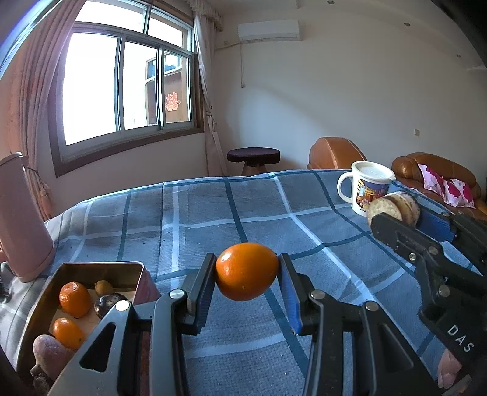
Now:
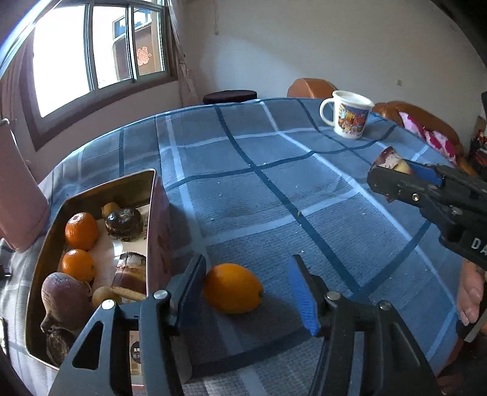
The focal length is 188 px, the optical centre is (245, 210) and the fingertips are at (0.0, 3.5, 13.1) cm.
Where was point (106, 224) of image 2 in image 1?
[95, 306]
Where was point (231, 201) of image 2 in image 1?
[220, 308]
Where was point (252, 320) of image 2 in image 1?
out of view
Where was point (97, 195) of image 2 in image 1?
[92, 268]
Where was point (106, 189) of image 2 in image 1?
[99, 267]
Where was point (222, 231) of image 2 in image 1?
[203, 346]
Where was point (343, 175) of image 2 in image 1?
[352, 277]
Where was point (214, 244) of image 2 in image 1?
[194, 358]
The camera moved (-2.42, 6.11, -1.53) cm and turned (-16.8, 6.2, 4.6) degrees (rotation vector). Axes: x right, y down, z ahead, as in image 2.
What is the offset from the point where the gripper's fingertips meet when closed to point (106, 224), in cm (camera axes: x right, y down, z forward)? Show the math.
Same point in image 1: (95, 306)
Lens distortion: too large to triangulate
Depth by eye ≈ 15.1 cm
Right of the camera ≈ -14.0 cm
Down from the camera ≈ 1.5 cm
From the fingertips = (right, down, depth) − fingertips = (-14.0, 1.5, 15.1) − (0.0, 3.5, 13.1) = (-14.0, -2.0, 2.0) cm
Between the fingers? no
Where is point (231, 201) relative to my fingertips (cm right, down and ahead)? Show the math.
Same point in image 1: (220, 308)
Lens distortion: too large to triangulate
Depth by eye ≈ 21.0 cm
Right of the camera = (x − centre x) × depth / focal length = (231 − 245) × 21.0 / 188 = -1.6 cm
Down from the camera = (y − centre y) × depth / focal length = (201 − 210) × 21.0 / 188 = -1.0 cm
From the fingertips = (right, down, depth) − fingertips = (-1.6, -1.0, 21.0) − (0.0, 3.5, 13.1) = (-1.6, -4.5, 7.9) cm
Between the fingers? no
